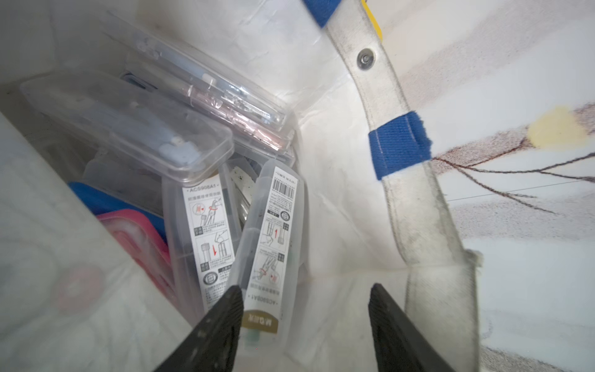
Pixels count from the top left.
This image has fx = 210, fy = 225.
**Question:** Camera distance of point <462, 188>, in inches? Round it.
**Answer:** Somewhere near 11in.

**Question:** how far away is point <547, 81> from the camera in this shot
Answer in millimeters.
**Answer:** 209mm or so.

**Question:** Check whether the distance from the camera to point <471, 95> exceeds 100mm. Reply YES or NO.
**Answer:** YES

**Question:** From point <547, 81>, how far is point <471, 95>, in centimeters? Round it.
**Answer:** Estimated: 6cm.

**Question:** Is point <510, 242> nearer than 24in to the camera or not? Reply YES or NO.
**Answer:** YES

